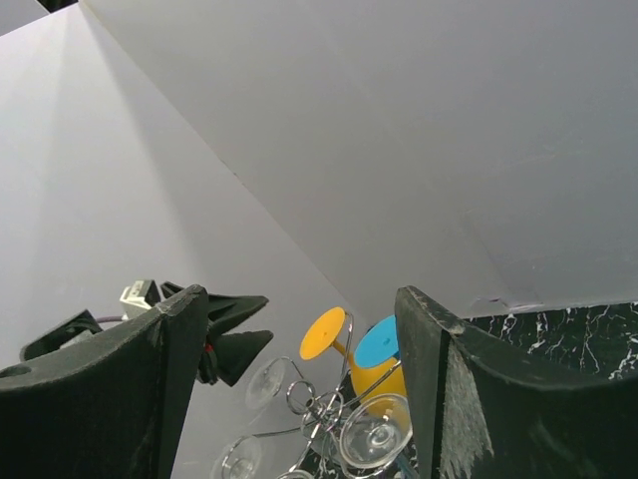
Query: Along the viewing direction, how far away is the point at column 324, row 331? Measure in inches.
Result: I'd estimate 20.4 inches.
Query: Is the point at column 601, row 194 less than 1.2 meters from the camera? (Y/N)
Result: Y
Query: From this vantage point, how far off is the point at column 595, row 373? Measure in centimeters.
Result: It's about 62.3 centimeters away.
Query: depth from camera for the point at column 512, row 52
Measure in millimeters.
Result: Somewhere near 553 millimeters.
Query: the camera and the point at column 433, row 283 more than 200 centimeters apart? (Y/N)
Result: N
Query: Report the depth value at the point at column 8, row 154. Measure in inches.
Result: Maybe 27.5 inches.
